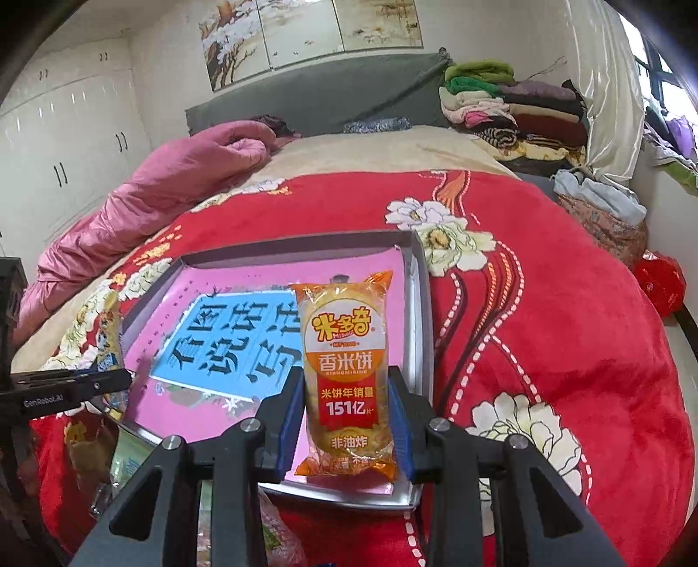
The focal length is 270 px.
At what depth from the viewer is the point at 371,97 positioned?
1466 mm

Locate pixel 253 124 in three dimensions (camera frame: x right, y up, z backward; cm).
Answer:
(-46.5, 90.8, -105.9)

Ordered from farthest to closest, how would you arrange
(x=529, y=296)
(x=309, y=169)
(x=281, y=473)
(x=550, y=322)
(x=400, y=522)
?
(x=309, y=169) → (x=529, y=296) → (x=550, y=322) → (x=400, y=522) → (x=281, y=473)

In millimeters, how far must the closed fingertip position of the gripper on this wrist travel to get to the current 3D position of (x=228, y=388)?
101

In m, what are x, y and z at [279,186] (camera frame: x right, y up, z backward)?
(-0.150, 0.268, -0.552)

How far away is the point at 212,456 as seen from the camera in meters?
0.066

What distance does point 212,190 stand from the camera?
76.4 centimetres

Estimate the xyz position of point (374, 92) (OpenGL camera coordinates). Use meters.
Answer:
(0.198, 1.503, -1.442)

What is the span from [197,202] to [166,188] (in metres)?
0.138

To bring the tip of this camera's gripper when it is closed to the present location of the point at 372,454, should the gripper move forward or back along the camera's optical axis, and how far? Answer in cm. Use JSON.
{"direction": "back", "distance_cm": 2.6}

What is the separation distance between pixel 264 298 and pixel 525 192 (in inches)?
17.52

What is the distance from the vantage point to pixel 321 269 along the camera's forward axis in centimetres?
26.9

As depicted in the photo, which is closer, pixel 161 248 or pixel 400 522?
pixel 400 522

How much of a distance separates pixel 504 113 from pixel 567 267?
4.850 feet

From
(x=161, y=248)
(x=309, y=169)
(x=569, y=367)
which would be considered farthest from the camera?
(x=309, y=169)

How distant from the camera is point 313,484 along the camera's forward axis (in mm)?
110

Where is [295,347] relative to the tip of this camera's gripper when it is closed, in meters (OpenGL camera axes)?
(-0.039, 0.005, -0.067)

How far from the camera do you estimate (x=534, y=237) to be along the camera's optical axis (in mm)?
246

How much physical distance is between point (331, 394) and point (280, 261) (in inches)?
8.42

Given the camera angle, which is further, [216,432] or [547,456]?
[216,432]

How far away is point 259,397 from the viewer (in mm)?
168

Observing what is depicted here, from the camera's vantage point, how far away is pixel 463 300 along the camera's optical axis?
0.199 meters

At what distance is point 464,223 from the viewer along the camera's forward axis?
0.964 ft

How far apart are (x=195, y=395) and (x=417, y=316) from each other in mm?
178

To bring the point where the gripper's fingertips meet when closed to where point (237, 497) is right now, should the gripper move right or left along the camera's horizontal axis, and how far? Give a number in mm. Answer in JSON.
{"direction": "left", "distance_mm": 27}

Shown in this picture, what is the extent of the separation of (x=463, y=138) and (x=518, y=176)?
18.75 inches

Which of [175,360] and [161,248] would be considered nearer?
[175,360]
